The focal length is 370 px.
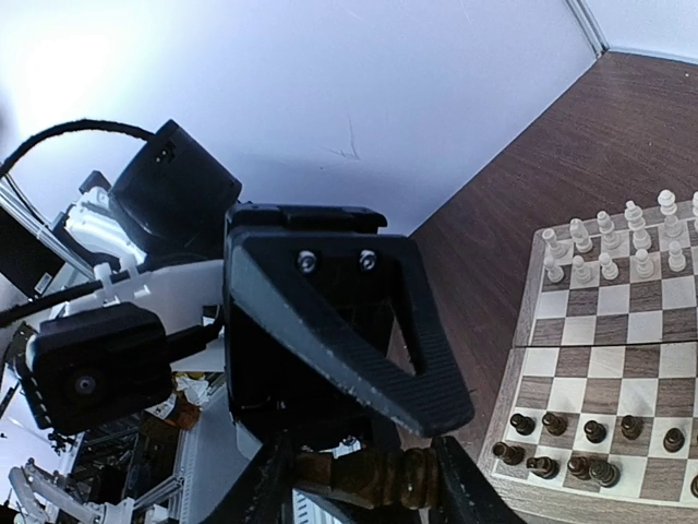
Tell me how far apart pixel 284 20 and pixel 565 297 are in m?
0.531

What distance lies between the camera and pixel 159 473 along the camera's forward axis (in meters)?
2.518

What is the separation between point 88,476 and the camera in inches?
89.58

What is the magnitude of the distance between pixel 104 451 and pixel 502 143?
3767 mm

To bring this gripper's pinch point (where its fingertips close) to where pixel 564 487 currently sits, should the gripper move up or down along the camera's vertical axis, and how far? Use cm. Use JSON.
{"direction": "down", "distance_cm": 11.4}

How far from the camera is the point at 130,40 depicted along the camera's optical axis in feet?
1.450

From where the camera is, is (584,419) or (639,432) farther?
(584,419)

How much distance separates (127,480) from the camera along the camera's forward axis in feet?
7.705

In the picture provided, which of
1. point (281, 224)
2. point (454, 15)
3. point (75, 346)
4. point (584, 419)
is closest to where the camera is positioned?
point (75, 346)

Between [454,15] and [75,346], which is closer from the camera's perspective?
[75,346]

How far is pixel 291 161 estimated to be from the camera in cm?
59.9

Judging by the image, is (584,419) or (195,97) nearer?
(584,419)

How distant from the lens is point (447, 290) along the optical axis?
1.558 ft

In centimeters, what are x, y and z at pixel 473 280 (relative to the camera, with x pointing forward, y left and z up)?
(45.1, -15.1, -2.7)

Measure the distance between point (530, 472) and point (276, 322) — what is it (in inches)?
10.21

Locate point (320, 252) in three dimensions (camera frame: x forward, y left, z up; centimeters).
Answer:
(11.3, 1.0, 0.2)

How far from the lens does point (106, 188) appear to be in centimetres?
35.8

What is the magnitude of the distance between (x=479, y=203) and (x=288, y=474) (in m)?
0.515

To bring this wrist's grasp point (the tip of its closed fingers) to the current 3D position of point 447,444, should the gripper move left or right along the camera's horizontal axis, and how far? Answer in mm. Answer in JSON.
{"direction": "right", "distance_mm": 21}

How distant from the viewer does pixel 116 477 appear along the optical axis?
7.842 ft

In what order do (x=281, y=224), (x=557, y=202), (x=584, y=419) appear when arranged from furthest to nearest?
1. (x=557, y=202)
2. (x=584, y=419)
3. (x=281, y=224)

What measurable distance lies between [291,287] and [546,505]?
26.2 cm

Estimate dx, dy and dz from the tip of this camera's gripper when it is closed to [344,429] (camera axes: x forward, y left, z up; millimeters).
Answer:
(48, 6, -15)

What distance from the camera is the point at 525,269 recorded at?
15.63 inches

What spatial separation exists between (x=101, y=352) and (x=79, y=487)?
3417mm

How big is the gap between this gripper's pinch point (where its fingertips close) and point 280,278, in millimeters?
54

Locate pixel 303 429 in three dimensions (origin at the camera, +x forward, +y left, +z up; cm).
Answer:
(13.1, 1.9, -6.5)
